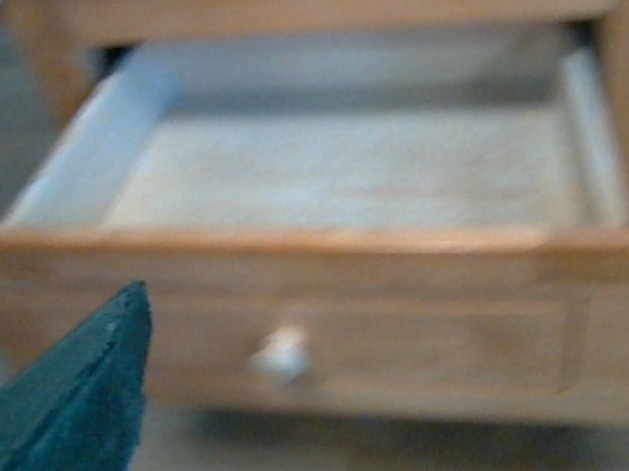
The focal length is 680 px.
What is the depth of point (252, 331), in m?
0.36
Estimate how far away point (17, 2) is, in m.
0.48
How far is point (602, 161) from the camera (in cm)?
37.2
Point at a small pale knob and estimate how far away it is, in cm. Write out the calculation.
Position in the image: (285, 355)
Opposite edges: (271, 375), (305, 328)
Apparent span = √((305 - 271)² + (375 - 328)²) = 58 px
True span ≈ 2.9 cm
Distance from the camera = focal length × true span / apparent span = 680 × 2.9 / 58 = 34.0 cm
